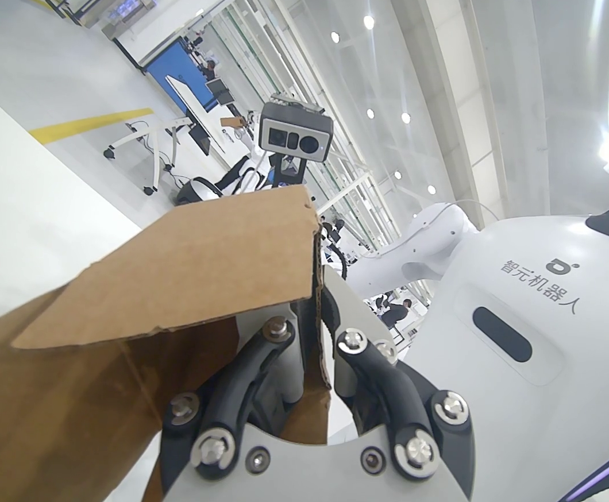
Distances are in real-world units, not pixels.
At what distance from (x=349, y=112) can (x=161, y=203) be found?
184.31 inches

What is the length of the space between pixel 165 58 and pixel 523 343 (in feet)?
21.260

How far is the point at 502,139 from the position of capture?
13.115ft

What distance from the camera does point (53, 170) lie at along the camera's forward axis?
0.500m

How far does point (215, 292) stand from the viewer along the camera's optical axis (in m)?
0.082

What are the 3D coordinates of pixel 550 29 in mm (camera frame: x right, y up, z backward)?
(2661, 2442, -2699)

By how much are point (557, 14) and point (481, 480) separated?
4331 mm

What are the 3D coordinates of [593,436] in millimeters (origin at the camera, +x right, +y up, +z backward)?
(218, -140, -169)

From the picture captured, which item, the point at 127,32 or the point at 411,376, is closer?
the point at 411,376

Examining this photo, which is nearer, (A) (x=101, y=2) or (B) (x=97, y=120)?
(B) (x=97, y=120)

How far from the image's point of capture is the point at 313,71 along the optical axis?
558.9cm

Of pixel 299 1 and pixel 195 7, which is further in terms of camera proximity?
pixel 299 1

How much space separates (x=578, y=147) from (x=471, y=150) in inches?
54.69

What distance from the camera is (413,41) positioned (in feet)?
13.720

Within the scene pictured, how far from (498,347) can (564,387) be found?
0.061 m

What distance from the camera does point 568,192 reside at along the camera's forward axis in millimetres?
3584

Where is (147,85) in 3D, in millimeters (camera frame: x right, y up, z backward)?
(-2728, 2883, -4896)

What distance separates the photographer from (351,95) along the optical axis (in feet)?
18.702

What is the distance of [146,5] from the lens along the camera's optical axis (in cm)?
435.9

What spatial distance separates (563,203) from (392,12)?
3.829 m

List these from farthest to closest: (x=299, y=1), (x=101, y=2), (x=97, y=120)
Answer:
(x=299, y=1) > (x=101, y=2) > (x=97, y=120)

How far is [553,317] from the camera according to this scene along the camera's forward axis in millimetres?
208

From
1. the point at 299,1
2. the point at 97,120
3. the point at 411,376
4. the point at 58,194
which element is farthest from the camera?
the point at 299,1
